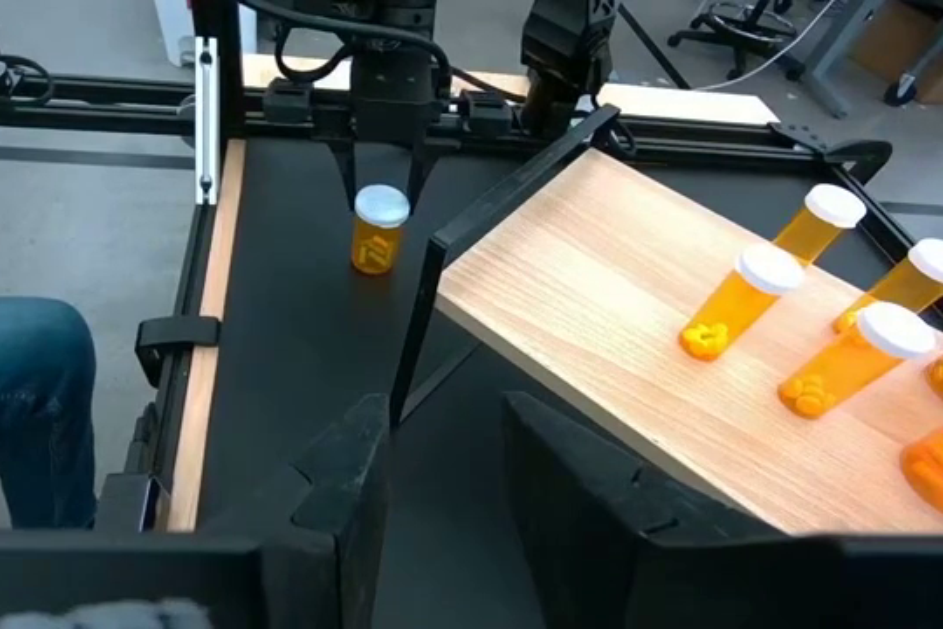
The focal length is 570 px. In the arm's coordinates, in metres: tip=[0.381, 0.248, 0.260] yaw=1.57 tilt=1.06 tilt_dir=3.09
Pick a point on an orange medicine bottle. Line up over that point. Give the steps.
Orange medicine bottle: at (767, 273)
Where the gripper would land: below the picture
Offset right in the picture ≈ 0.165 m
Offset up in the picture ≈ 0.120 m
Picture right, in the arm's axes = (cos(yaw), sin(yaw)) = (cos(1.57), sin(1.57)) = (0.001, 1.000)
Picture up, in the arm's axes = (-sin(yaw), cos(yaw)) = (-1.000, 0.001)
Move = offset right · picture right + offset up · picture up = 0.165 · (0.001, 1.000) + 0.120 · (-1.000, 0.001) = (-0.120, 0.165) m
New position = tip + move = (0.381, 0.248) + (-0.120, 0.165) = (0.261, 0.413) m
Distance to move = √((-0.120)² + 0.165²) = 0.204 m
Lined up before moving (within 0.02 m)? 0.204 ≥ 0.02, so no
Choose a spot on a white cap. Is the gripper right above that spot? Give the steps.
White cap: at (896, 331)
Where the gripper would land: below the picture
Offset right in the picture ≈ 0.206 m
Offset up in the picture ≈ 0.089 m
Picture right, in the arm's axes = (cos(yaw), sin(yaw)) = (cos(1.57), sin(1.57)) = (0.001, 1.000)
Picture up, in the arm's axes = (-sin(yaw), cos(yaw)) = (-1.000, 0.001)
Move = offset right · picture right + offset up · picture up = 0.206 · (0.001, 1.000) + 0.089 · (-1.000, 0.001) = (-0.089, 0.206) m
New position = tip + move = (0.381, 0.248) + (-0.089, 0.206) = (0.292, 0.454) m
Distance to move = √((-0.089)² + 0.206²) = 0.224 m
Lined up (within 0.02 m)? 0.224 ≥ 0.02, so no
